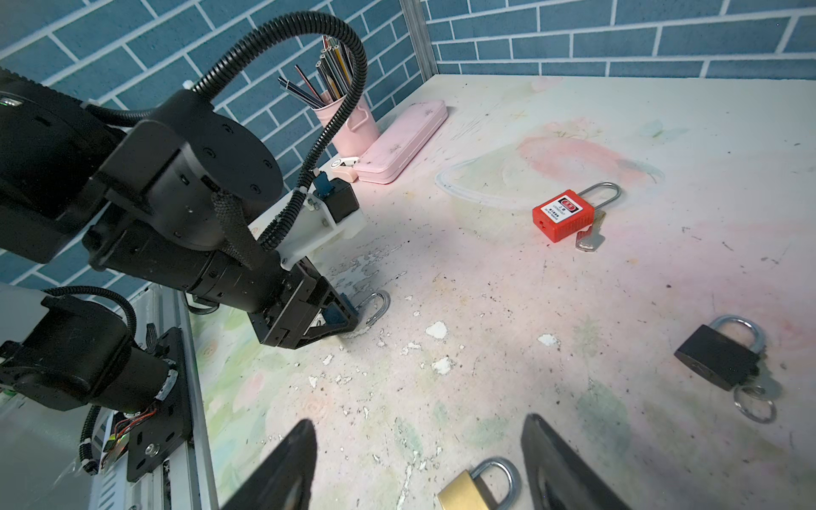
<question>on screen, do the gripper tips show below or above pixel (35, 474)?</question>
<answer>Above</answer>
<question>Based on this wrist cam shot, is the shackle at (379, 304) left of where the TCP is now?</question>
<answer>Yes</answer>
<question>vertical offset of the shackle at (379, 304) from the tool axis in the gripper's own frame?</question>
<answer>Down: 10.1 centimeters</answer>
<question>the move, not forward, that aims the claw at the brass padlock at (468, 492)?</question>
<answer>Right: 3.8 centimeters; down: 13.1 centimeters</answer>
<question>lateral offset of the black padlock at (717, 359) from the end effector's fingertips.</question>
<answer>Right: 20.2 centimeters</answer>
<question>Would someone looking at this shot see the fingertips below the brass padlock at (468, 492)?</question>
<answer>No</answer>
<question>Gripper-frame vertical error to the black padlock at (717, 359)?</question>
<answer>Down: 4.9 centimeters</answer>
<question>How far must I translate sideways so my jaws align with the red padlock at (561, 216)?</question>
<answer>Right: 15.3 centimeters</answer>
